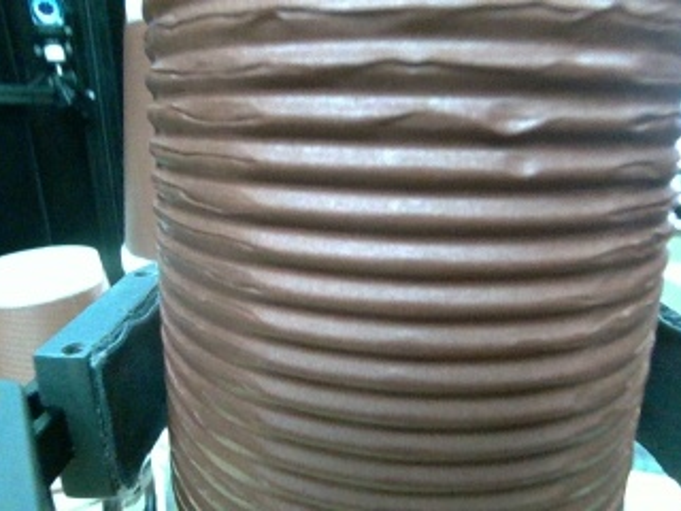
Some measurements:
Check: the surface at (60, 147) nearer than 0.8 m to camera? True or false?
False.
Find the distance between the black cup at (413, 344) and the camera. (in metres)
No black cup visible.
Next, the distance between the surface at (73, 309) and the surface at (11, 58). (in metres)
1.25 m.
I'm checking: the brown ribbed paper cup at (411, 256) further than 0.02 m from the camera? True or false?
True.
